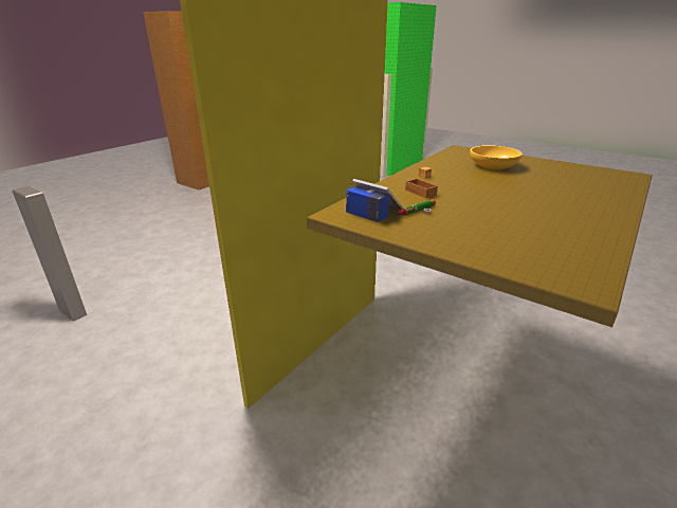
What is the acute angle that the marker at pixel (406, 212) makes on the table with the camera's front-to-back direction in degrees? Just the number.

53

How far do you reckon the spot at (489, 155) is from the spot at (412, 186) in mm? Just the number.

406

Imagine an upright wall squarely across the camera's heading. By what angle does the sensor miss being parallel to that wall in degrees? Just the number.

28

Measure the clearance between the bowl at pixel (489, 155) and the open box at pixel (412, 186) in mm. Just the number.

251

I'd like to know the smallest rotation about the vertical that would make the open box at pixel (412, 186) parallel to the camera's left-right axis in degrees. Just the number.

55

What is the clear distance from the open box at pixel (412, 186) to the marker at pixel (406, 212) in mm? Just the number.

42

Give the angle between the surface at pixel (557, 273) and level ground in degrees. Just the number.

0

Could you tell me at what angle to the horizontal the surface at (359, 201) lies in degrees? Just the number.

90

